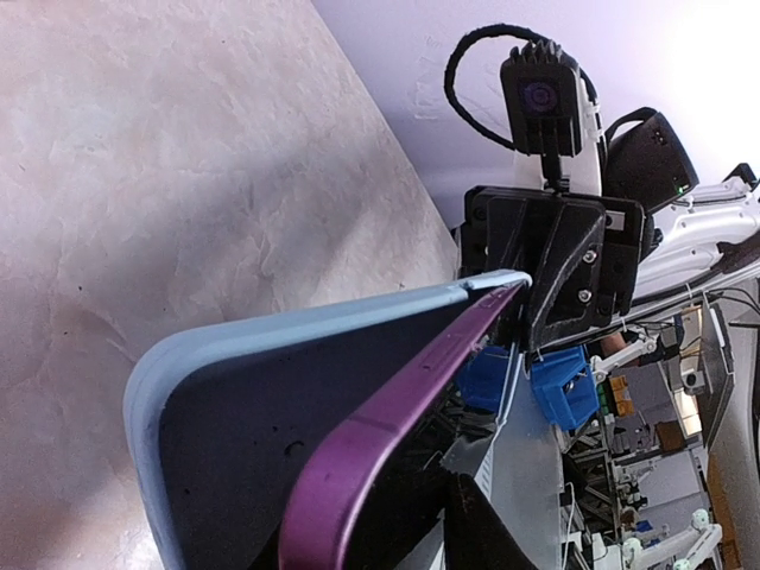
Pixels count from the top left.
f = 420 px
how far to the purple phone seen at (347, 468) from the fingertips
(in inches) Format: JSON
Answer: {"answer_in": 2.0}
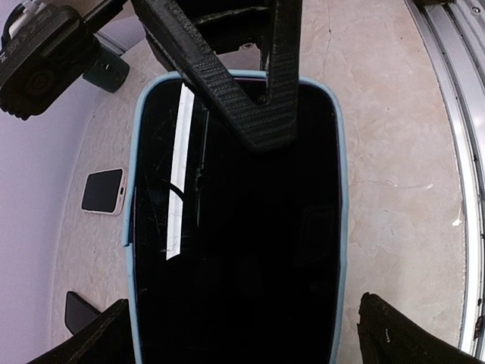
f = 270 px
how far to the phone seen at (104, 189) from the fingertips
(in inches) Format: JSON
Answer: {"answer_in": 15.3}
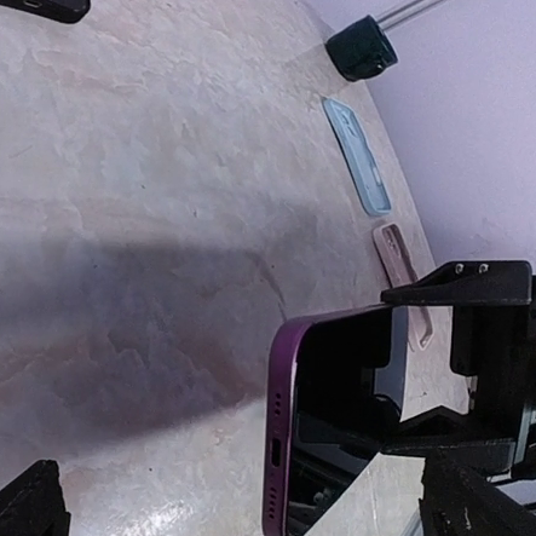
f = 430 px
how far to the black phone case seen at (62, 1) from the fingertips
(in inches) Format: JSON
Answer: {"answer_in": 9.6}
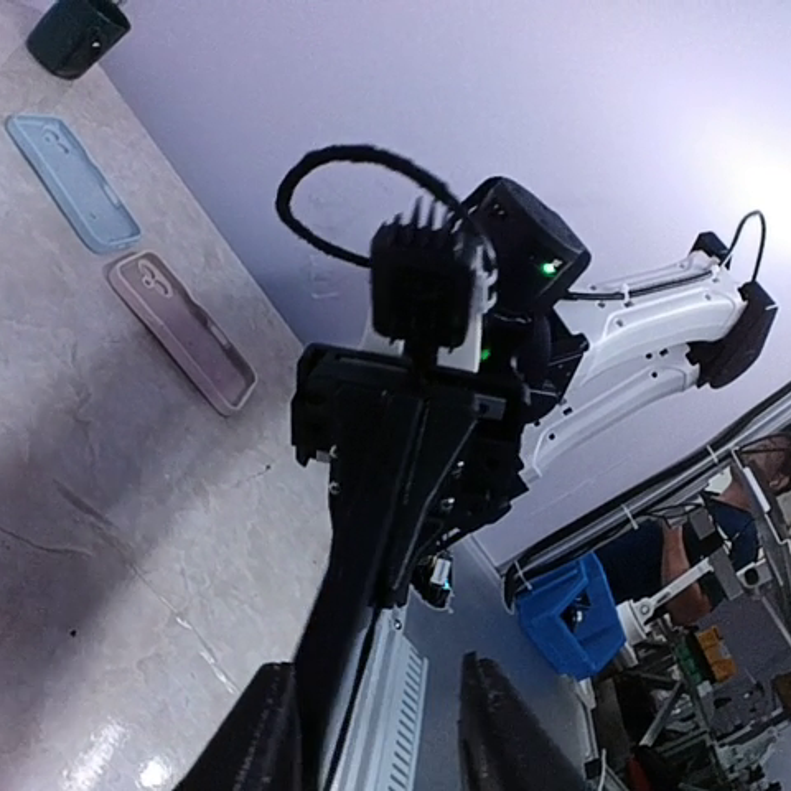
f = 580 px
how far to the blue case seen at (96, 213) from the fingertips
(in inches) Format: JSON
Answer: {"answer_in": 17.7}
